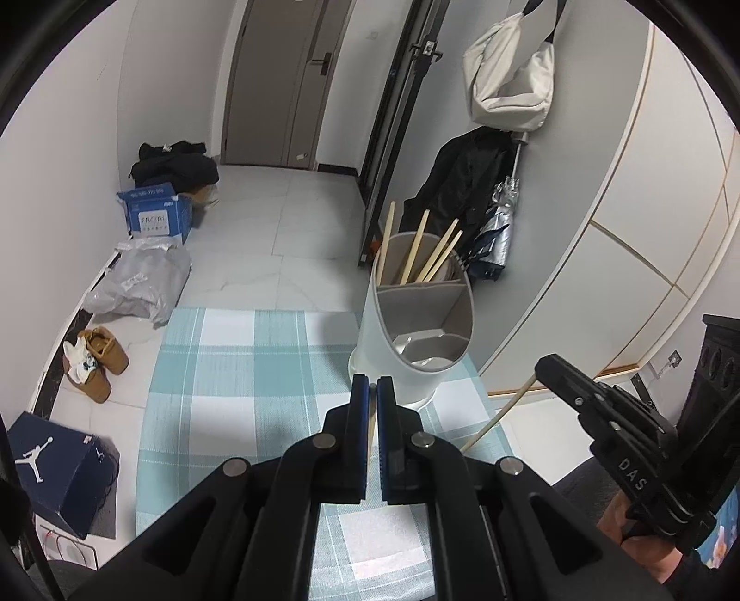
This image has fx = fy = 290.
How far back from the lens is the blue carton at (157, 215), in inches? Approx. 37.0 inches.
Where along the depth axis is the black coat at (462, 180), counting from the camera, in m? Approx. 0.496 metres.
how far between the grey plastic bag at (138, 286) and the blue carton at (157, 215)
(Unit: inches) Approx. 18.3 inches.
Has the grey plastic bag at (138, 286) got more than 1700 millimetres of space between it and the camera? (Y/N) N.
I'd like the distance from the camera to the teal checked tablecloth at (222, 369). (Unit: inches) Approx. 12.0 inches.
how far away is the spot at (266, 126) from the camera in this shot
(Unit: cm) Approx. 189.7 centimetres.
